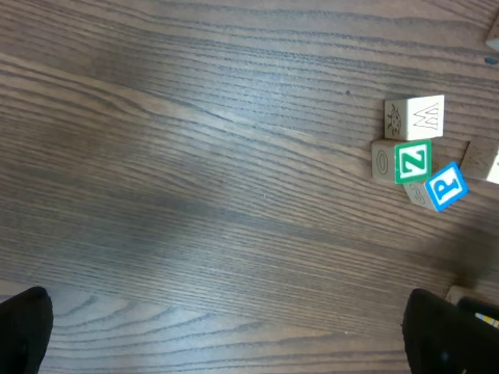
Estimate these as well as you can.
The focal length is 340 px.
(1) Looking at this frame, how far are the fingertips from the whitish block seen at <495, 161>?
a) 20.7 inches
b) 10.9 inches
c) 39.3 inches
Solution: b) 10.9 inches
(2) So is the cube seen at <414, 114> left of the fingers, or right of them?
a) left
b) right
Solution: b) right
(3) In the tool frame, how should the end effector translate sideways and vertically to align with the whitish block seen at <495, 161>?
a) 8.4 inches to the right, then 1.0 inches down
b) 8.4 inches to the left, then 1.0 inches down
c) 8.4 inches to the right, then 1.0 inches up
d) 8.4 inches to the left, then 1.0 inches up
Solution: a) 8.4 inches to the right, then 1.0 inches down
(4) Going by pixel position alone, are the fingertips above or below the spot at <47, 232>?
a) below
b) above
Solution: a) below
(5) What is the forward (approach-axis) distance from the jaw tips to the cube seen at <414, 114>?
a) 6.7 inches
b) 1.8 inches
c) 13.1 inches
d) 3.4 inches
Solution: a) 6.7 inches
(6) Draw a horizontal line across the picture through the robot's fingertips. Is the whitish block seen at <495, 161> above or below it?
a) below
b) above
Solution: b) above
